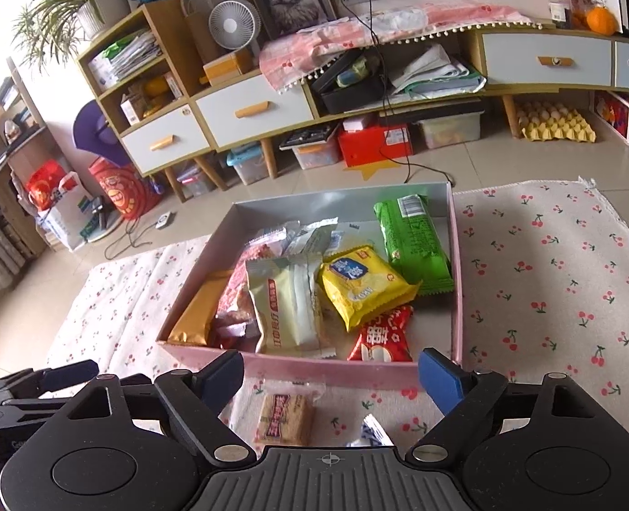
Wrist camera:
Q: Is the gap between the camera and the tan cracker pack seen at (283, 420) smaller than 400mm? Return a boolean.
A: True
Q: What is the distance between the camera and the white wrapper seen at (374, 432)? (in mm)
A: Roughly 198mm
Q: Work out how far the pink box seen at (322, 371) is from the camera's viewpoint. (in mm)
A: Roughly 224mm
Q: What is the distance between the camera and point (293, 438)? (in mm)
A: Roughly 206mm
